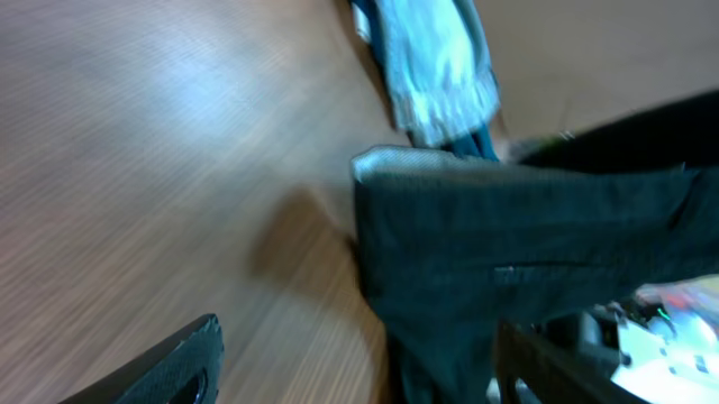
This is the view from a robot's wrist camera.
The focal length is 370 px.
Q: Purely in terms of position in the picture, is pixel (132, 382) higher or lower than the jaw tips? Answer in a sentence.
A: In the picture, pixel (132, 382) appears lower than the jaw tips.
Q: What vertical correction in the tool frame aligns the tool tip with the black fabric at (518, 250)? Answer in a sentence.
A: The up/down offset of the black fabric at (518, 250) from the tool axis, in the end effector's frame, is 2.4 inches down.
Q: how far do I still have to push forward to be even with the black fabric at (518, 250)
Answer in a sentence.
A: The forward offset of the black fabric at (518, 250) from the gripper's fingertips along the tool axis is 5.2 inches.
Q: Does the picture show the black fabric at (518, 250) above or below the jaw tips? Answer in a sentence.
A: In the picture, the black fabric at (518, 250) is above the jaw tips.
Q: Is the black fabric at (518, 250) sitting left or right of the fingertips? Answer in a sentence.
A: Relative to the end effector, the black fabric at (518, 250) falls on the right.
